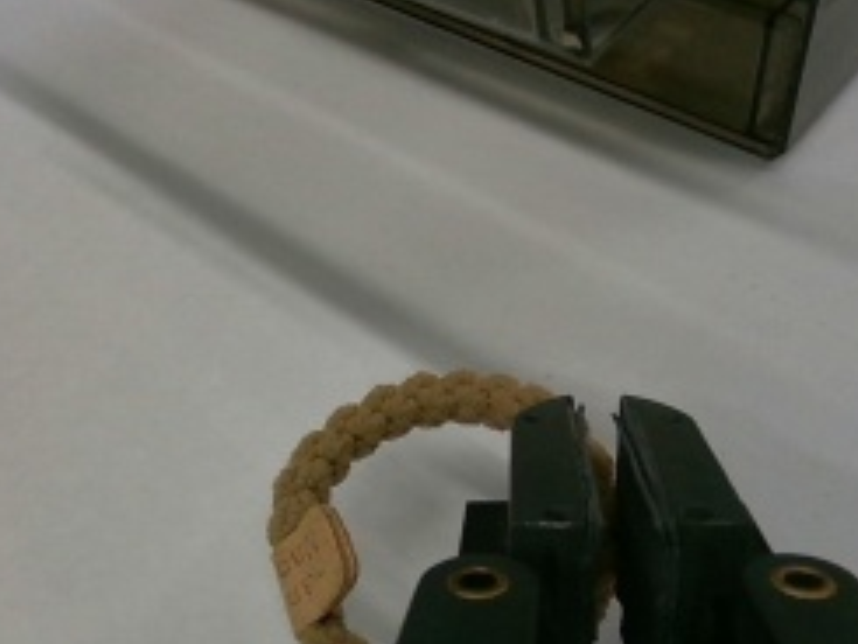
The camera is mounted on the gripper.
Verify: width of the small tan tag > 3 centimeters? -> no
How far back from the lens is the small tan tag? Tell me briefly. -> About 9.7 centimeters.
